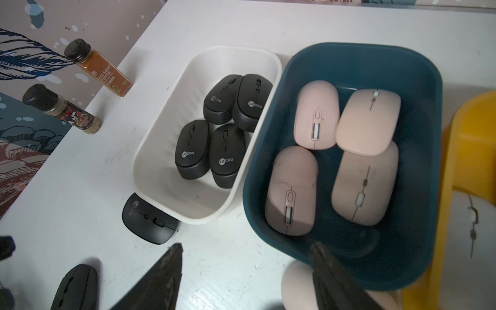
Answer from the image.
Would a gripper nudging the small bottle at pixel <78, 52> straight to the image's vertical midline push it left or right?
right
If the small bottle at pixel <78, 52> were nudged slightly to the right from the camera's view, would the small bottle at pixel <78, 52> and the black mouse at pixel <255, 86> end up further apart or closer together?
closer together
